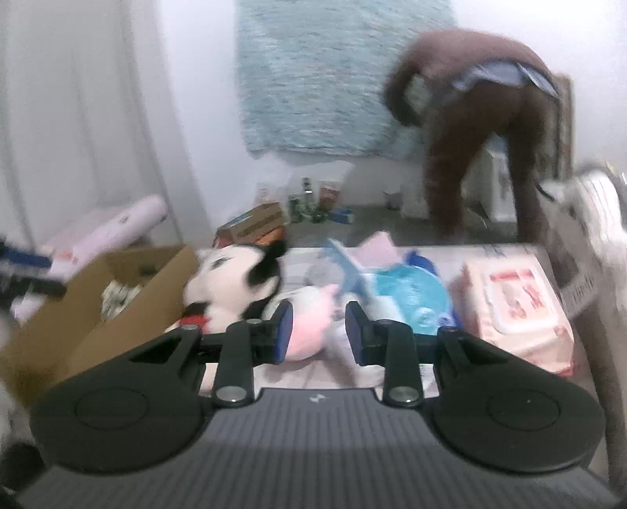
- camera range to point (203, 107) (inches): 56.8
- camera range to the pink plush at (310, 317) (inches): 13.8
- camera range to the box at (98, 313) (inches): 19.5
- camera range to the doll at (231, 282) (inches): 15.2
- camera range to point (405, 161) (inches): 65.2
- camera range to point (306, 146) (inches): 70.2
